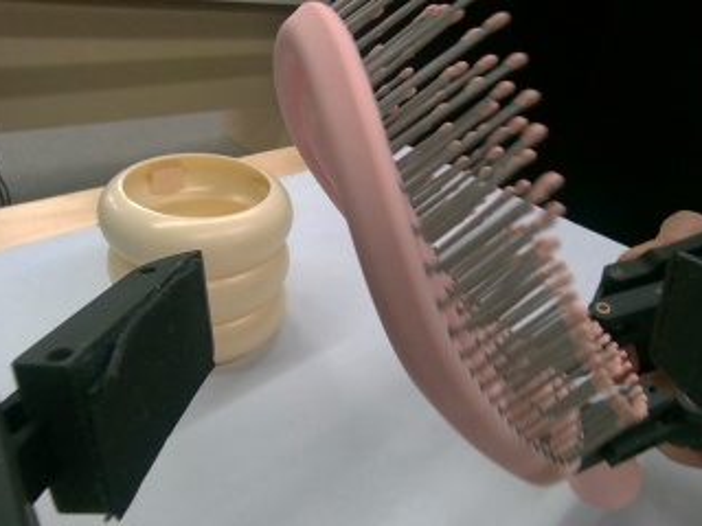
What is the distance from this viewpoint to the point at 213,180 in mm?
308

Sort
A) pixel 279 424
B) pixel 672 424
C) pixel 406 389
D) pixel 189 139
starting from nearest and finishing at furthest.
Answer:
pixel 672 424
pixel 279 424
pixel 406 389
pixel 189 139

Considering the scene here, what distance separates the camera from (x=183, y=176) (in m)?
0.303

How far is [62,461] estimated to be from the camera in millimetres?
64

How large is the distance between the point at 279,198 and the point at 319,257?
0.137m

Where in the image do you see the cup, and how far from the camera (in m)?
(251, 272), 0.270 m

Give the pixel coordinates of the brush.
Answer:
(389, 272)

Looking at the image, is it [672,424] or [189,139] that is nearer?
[672,424]

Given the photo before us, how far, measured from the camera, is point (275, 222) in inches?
10.42

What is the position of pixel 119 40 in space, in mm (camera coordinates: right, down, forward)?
(-657, -635, 1395)

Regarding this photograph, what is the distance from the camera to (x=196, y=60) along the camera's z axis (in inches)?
61.60

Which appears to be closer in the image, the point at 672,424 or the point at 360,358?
the point at 672,424

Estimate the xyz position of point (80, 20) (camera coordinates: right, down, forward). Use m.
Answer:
(-0.720, -0.647, 1.311)

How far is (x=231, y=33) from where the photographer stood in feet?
5.212

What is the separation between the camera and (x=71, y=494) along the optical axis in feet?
0.215

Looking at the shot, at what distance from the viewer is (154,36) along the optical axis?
144.5cm

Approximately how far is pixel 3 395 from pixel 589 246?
485 millimetres

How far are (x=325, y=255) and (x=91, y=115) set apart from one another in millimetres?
1346

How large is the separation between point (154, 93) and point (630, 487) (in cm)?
165.0
